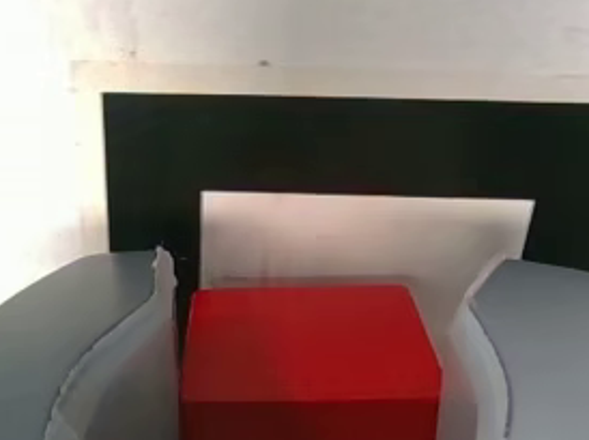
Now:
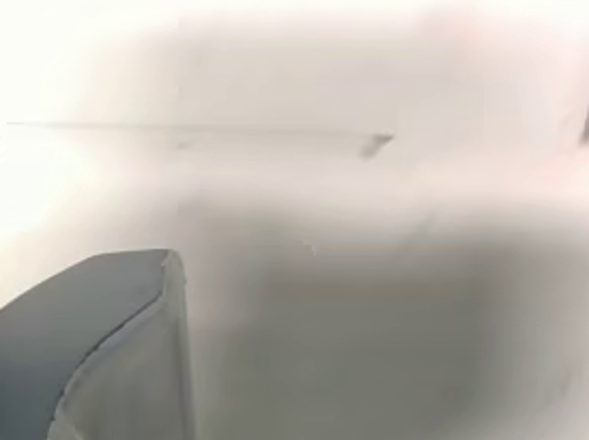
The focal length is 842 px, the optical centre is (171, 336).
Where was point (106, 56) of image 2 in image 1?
out of view
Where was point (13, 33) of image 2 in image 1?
out of view
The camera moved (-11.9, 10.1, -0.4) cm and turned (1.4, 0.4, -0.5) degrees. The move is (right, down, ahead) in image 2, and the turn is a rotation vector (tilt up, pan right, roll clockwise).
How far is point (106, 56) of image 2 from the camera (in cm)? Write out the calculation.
In image 1: out of view, so can't triangulate
Depth ≈ 20.7 cm
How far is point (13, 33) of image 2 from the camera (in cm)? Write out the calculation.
In image 1: out of view, so can't triangulate
Depth ≈ 20.5 cm
